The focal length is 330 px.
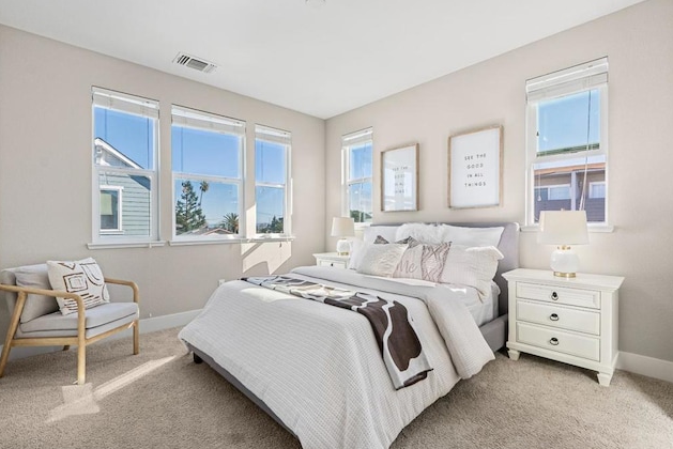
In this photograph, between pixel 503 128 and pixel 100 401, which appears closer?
pixel 100 401

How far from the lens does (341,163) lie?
491cm

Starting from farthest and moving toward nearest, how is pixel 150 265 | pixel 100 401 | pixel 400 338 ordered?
pixel 150 265 → pixel 100 401 → pixel 400 338

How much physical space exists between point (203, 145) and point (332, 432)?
355 centimetres

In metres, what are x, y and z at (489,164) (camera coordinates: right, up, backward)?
(1.54, 0.61, -3.34)

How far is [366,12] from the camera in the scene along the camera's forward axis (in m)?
2.59

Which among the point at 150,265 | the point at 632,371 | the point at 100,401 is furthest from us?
the point at 150,265

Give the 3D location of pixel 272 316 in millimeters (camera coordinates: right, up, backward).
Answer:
(-395, -572, -2042)

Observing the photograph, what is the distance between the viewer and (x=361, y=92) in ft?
13.6

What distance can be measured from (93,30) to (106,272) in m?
2.17

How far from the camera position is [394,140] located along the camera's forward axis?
4.22 metres

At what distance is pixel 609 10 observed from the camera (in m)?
2.57

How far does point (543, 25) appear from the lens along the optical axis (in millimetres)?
2760

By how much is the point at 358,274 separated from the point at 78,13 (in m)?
3.06

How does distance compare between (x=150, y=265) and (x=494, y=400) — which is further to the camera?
(x=150, y=265)

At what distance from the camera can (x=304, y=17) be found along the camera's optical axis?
2670mm

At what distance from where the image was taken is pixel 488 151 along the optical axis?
3.34 meters

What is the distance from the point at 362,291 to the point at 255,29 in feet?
7.72

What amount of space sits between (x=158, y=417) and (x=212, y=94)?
11.1ft

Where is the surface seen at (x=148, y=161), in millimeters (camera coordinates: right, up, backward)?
(-2034, 676, -3581)

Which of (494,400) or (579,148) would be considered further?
(579,148)

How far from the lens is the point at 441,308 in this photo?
6.62ft

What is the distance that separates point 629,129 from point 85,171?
15.4 ft
